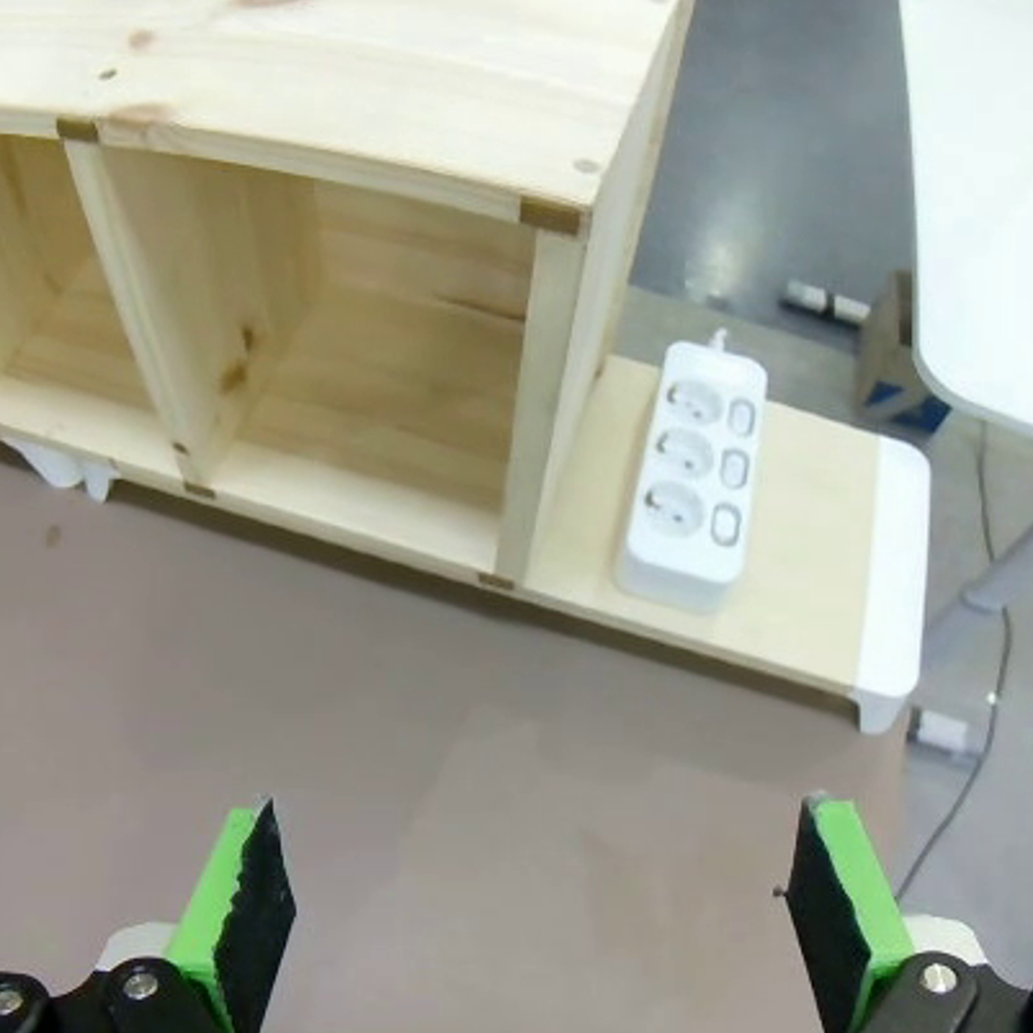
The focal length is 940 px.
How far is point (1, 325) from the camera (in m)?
0.550
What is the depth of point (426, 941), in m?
0.491
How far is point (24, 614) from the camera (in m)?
0.561
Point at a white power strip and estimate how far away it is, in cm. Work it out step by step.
Pixel: (701, 462)
Endpoints: (643, 457), (757, 480)
Apparent size = √((757 − 643)² + (480 − 457)²) = 116 px
Physical size ≈ 7.0 cm
Depth = focal length × physical size / apparent size = 940 × 7.0 / 116 = 56.7 cm
